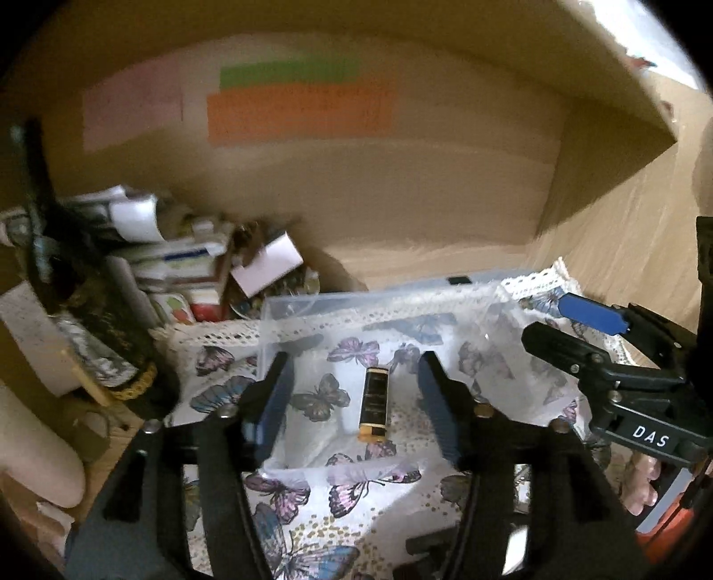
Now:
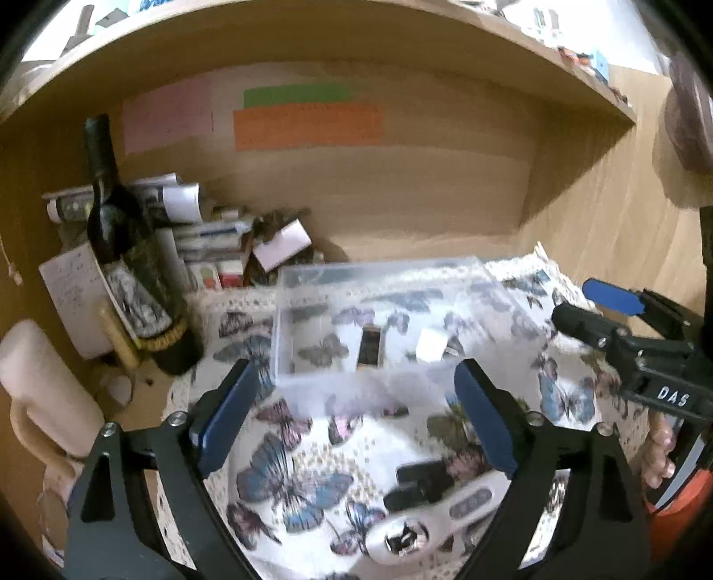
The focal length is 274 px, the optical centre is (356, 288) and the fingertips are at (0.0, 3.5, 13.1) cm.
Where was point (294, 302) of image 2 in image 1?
[283, 335]
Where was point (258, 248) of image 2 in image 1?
[237, 271]
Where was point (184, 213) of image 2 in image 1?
[141, 234]
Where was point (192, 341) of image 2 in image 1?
[165, 384]
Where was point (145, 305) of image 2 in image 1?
[102, 358]
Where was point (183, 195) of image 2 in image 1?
[136, 212]
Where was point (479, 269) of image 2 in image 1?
[495, 287]
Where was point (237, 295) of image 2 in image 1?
[214, 329]
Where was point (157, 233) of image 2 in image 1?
[108, 261]
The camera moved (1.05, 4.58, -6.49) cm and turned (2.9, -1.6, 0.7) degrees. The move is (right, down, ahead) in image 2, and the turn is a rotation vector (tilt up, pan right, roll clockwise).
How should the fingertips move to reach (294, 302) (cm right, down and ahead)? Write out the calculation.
Match in image 1: (283, 335)
Lens distortion: small
Without the rotation = (283, 335) rotated by (-2.9, 1.6, -0.7) degrees = (291, 350)
Disparity in y = 350 - 302 = 48 px
Pixels from centre = 350 - 288 = 62 px
Depth = (focal length * move down - pixels from centre * move ahead) / disparity = (274 * 4.58 - 62 * (-6.49)) / 48 = (1254.92 - (-402.38)) / 48 = 1657.3 / 48 = 34.5 cm
Right of the camera: about -7.9 cm
Down from the camera: about 1.9 cm
From the fingertips = (right, down, depth) - fingertips = (-7.9, 1.9, 34.5) - (0.0, 3.5, 13.1) = (-7.9, -1.6, 21.4) cm
Would closing now pinch that exact spot? no
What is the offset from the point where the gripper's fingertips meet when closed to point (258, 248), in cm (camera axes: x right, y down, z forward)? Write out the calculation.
Match in image 1: (237, 271)
Lens distortion: small
Without the rotation = (237, 271) rotated by (-2.9, 1.6, -0.7) degrees = (246, 286)
Disparity in y = 286 - 248 = 38 px
Pixels from centre = 286 - 288 = -2 px
Depth = (focal length * move down - pixels from centre * move ahead) / disparity = (274 * 4.58 - (-2) * (-6.49)) / 38 = (1254.92 - 12.98) / 38 = 1241.94 / 38 = 32.7 cm
Right of the camera: about -12.3 cm
Down from the camera: about -4.9 cm
From the fingertips = (right, down, depth) - fingertips = (-12.3, -4.9, 32.7) - (0.0, 3.5, 13.1) = (-12.3, -8.4, 19.6) cm
Would closing now pinch that exact spot? no
